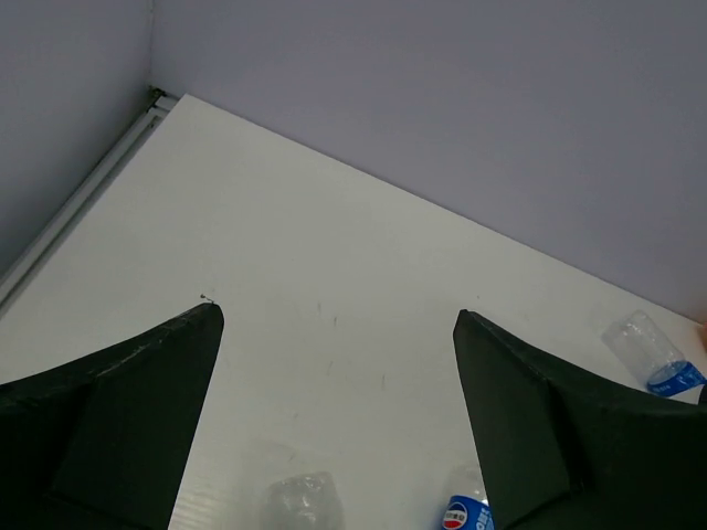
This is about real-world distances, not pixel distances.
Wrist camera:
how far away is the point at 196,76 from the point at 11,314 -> roughly 15.1 in
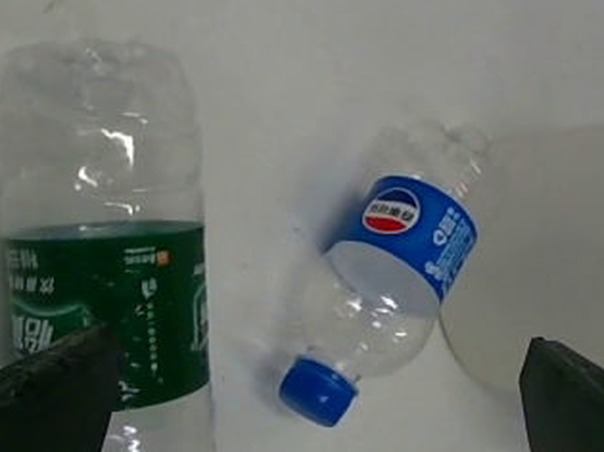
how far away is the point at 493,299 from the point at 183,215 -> roughly 8.0 in
